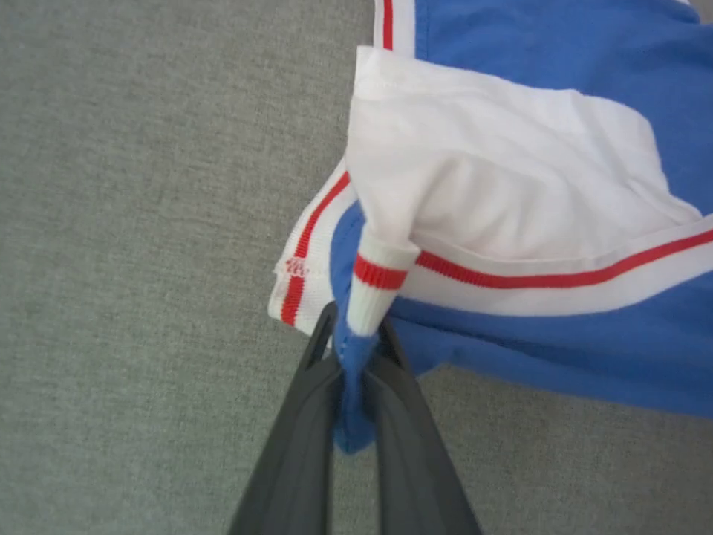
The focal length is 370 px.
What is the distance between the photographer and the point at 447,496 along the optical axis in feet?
0.175

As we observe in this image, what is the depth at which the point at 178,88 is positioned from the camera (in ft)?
0.462

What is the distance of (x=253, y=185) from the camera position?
13.9cm

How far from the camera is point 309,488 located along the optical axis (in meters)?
0.056

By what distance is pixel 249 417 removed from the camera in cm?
13.3

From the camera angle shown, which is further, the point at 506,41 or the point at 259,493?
the point at 506,41

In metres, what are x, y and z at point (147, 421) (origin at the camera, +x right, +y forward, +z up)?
(-0.072, 0.129, -0.053)

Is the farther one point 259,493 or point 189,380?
point 189,380

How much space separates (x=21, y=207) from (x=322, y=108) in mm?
114

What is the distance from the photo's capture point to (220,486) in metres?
0.131

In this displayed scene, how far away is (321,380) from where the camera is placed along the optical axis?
0.074 metres

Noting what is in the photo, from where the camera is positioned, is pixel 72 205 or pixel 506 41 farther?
pixel 506 41

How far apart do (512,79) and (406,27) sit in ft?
0.170

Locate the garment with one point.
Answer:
[562, 223]

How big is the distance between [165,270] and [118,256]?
0.017 m

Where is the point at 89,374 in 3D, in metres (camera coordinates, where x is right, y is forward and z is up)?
(-0.091, 0.127, -0.037)

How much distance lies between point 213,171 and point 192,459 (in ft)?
0.339

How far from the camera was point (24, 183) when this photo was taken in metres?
0.128
